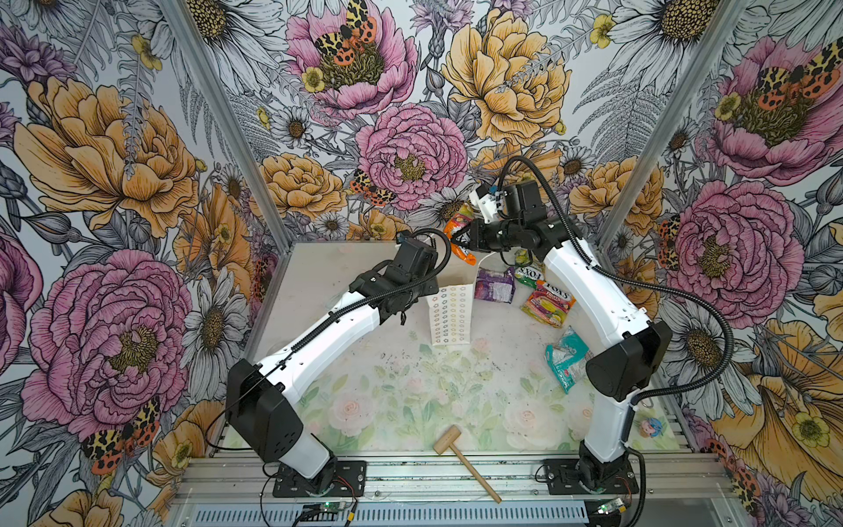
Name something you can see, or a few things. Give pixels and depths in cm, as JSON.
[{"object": "wooden mallet", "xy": [448, 438], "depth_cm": 79.3}]
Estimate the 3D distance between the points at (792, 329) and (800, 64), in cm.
48.7
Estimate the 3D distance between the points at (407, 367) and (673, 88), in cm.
102.0
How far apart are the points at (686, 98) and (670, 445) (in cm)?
86.9
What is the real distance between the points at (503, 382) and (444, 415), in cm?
18.7
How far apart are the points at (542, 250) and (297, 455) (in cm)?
54.2
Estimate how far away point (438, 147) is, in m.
0.996
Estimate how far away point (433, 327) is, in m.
0.892
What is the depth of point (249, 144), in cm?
97.7
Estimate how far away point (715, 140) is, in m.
0.790
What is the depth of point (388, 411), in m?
0.855
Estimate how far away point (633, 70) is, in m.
0.838
